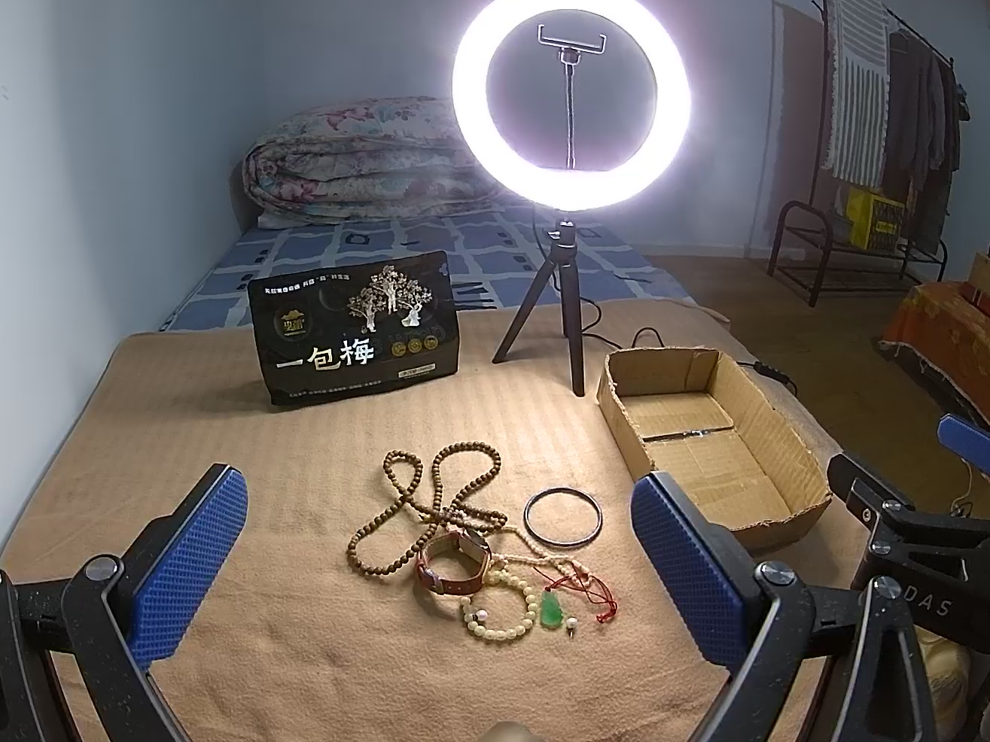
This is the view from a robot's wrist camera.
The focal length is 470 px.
Measured from the camera, the brown-strap watch is 351 millimetres away.
Measured from the camera, the cardboard box at (686,412) is 480 millimetres away.
Measured from the camera, the black snack bag is 521 millimetres away.
Measured from the camera, the tan blanket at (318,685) is 250 millimetres away.
